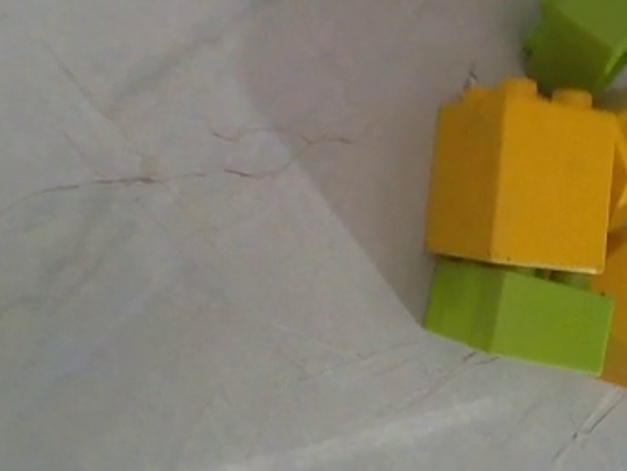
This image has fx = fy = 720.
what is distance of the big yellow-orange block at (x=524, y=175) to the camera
16.3 centimetres
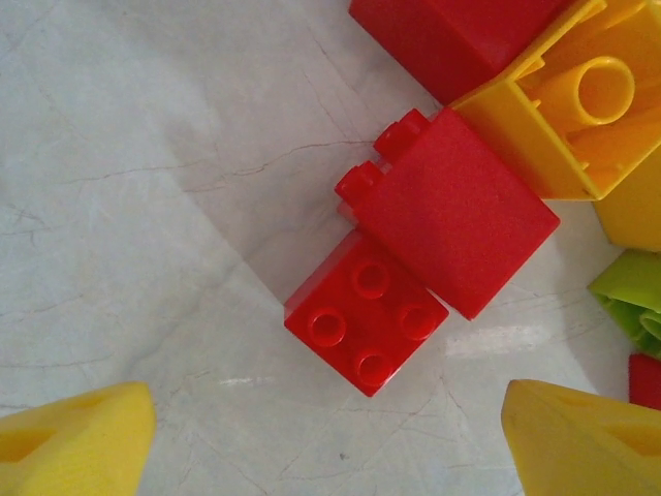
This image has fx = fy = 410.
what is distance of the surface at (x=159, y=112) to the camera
11.1 centimetres
